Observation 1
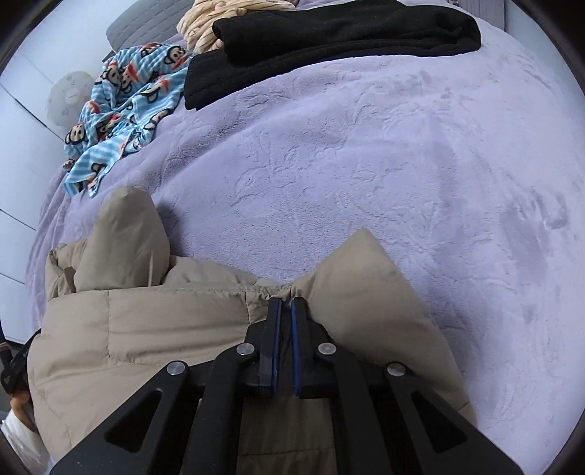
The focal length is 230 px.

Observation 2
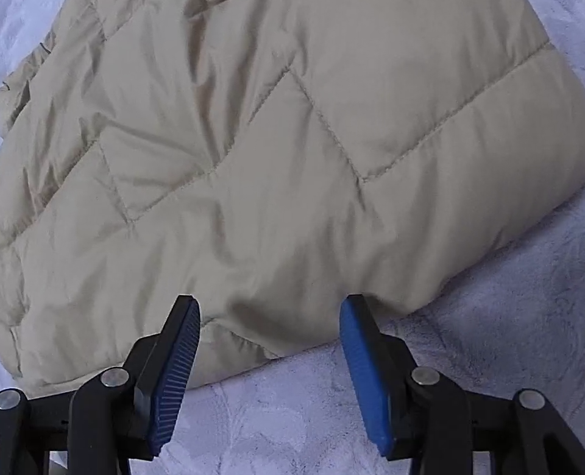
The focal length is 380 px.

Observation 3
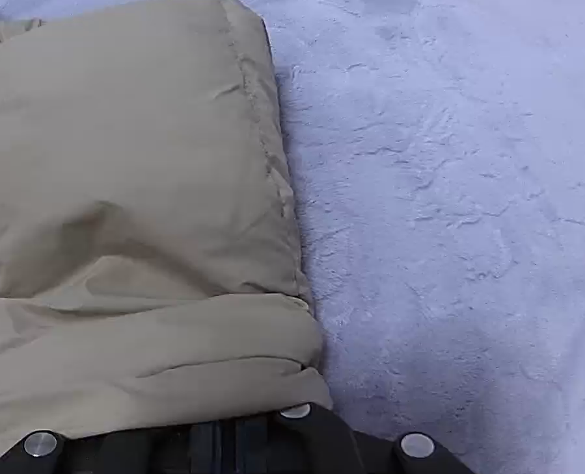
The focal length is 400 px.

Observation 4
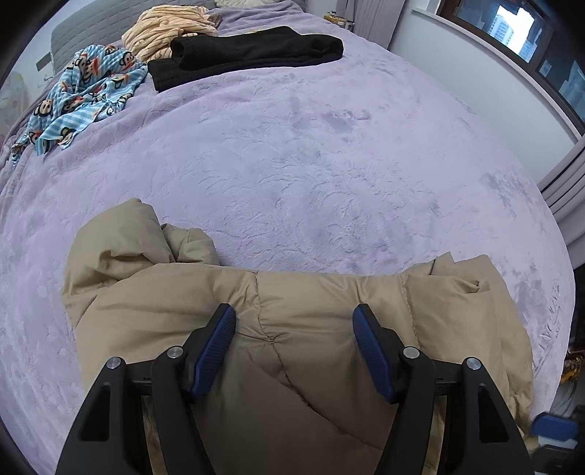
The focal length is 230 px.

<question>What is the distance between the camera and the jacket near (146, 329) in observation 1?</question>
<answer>Roughly 4.0in.</answer>
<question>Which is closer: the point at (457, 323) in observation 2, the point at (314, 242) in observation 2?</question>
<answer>The point at (314, 242) in observation 2.</answer>
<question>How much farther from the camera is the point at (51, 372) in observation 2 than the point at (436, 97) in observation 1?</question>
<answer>4.3in.</answer>
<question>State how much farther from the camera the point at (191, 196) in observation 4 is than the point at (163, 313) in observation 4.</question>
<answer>Roughly 4.1in.</answer>
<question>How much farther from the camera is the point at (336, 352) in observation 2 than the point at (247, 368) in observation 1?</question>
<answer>4.3in.</answer>
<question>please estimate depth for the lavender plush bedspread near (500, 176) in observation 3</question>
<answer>Roughly 5.4in.</answer>
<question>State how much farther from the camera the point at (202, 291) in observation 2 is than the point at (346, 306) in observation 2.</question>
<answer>Roughly 1.3in.</answer>
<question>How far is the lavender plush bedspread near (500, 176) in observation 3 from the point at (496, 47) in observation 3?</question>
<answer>Roughly 3.1in.</answer>
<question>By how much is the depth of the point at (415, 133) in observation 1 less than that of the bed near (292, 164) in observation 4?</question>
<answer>4.4in.</answer>
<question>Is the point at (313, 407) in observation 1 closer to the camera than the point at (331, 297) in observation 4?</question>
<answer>Yes.</answer>
